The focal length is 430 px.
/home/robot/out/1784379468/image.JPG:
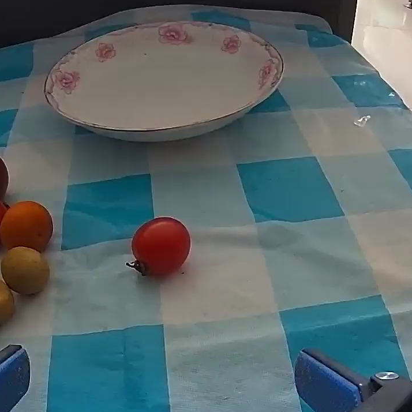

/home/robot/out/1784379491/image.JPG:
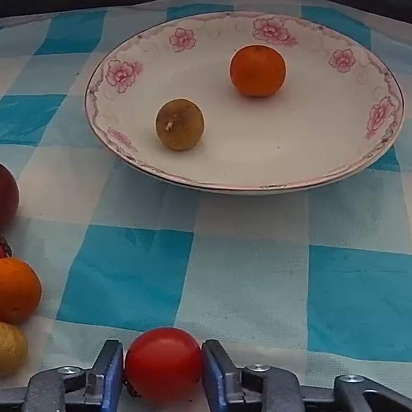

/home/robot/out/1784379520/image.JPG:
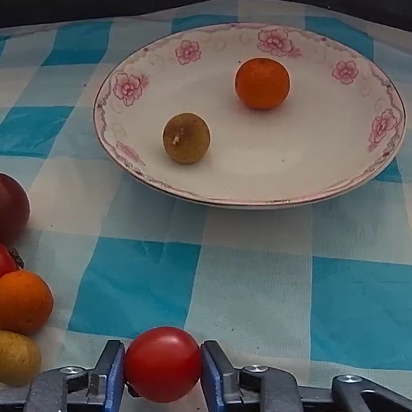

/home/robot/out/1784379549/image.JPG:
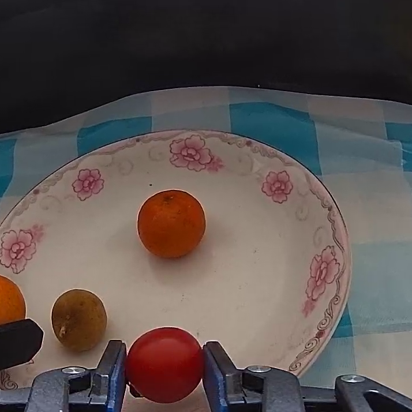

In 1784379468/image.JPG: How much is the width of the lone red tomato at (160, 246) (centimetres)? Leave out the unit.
3.0

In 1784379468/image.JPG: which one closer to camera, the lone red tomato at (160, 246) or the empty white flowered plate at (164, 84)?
lone red tomato

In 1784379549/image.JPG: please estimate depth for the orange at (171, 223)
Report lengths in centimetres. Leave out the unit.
21.3

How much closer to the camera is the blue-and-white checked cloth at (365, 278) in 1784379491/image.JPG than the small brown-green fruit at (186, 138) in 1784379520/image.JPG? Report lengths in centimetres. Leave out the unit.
4.6

